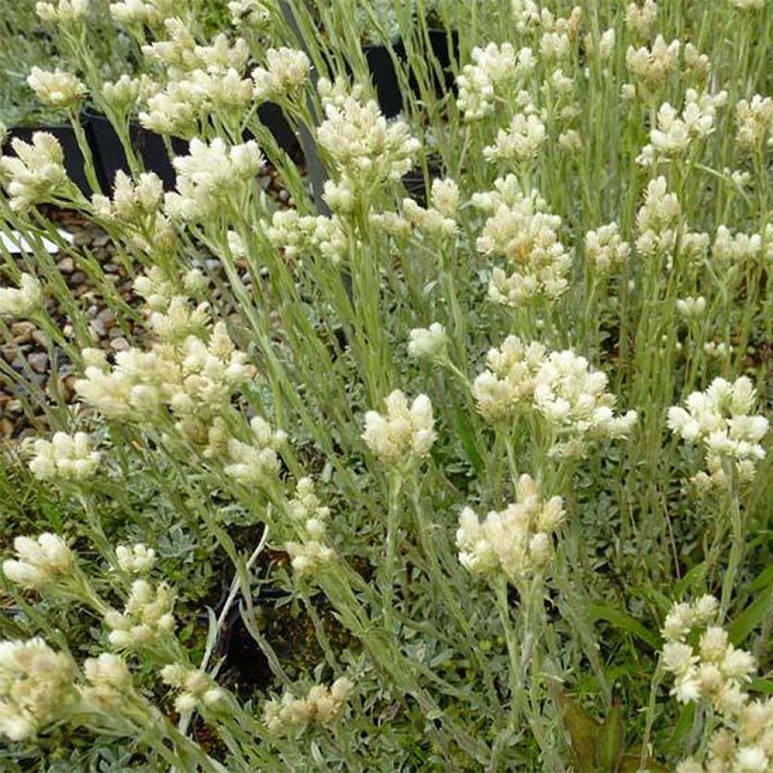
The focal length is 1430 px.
(1) Depth comparison between pixel <53, 464> and pixel <600, 555>: which is farther?
1) pixel <53, 464>
2) pixel <600, 555>
Solution: 2
(2) Pixel <575, 388> is how far from the white flower cluster at <167, 381>?
1) 8.5 centimetres
2) 4.0 centimetres
3) 12.5 centimetres
4) 5.8 centimetres
Solution: 3
(3) Distance of the white flower cluster at <167, 381> from the lens?
1) 18.1 centimetres
2) 44.0 centimetres
3) 28.2 centimetres
Solution: 2
(4) what depth is pixel <208, 420> at
1) 24.3 centimetres
2) 13.1 centimetres
3) 84.2 centimetres
4) 45.3 centimetres
Solution: 4
(5) Measure how far pixel <208, 420> and pixel <53, 464> are from each other.
1) 6.4 centimetres
2) 13.8 centimetres
3) 1.4 centimetres
4) 2.9 centimetres
Solution: 1
(6) Please report the distance between the lens and pixel <575, 388>.
1) 43.7 centimetres
2) 69.9 centimetres
Solution: 1
